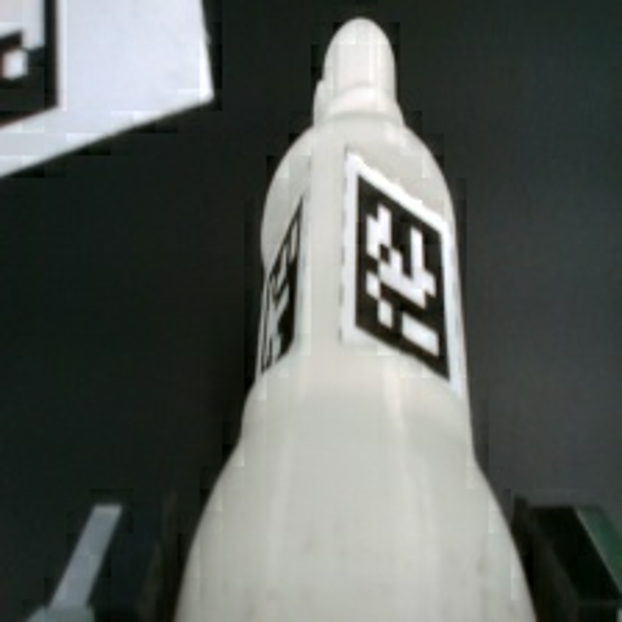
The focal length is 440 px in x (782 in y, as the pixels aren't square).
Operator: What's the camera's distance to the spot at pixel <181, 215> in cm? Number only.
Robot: 14.1
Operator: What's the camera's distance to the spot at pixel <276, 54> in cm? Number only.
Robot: 15.7
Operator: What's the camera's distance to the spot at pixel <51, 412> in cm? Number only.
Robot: 12.6
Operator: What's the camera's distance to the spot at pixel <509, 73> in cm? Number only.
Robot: 15.2
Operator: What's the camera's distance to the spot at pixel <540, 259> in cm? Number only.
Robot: 13.4
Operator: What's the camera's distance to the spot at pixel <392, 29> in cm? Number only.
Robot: 15.8
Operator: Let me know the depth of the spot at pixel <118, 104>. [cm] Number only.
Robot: 15.3
